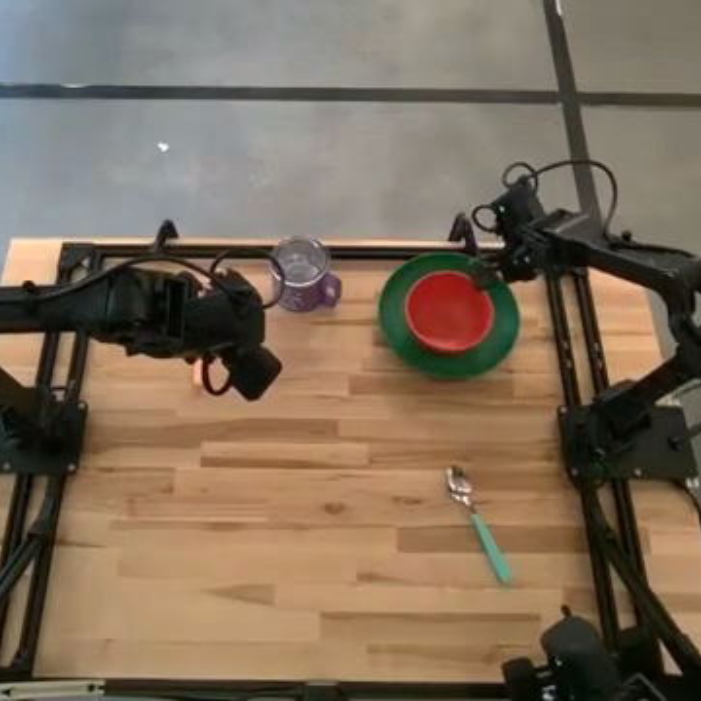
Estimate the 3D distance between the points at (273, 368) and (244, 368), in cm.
3.7
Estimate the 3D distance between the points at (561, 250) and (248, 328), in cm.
47.0
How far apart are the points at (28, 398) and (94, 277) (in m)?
0.347
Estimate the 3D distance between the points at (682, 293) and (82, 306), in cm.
65.3
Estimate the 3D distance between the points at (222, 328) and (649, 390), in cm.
58.1
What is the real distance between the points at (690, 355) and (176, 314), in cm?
57.8
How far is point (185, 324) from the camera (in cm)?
64.4
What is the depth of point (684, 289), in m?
0.697
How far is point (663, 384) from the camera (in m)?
0.801
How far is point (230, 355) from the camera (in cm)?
77.2
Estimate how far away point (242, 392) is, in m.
0.761
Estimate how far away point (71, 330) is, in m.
0.643
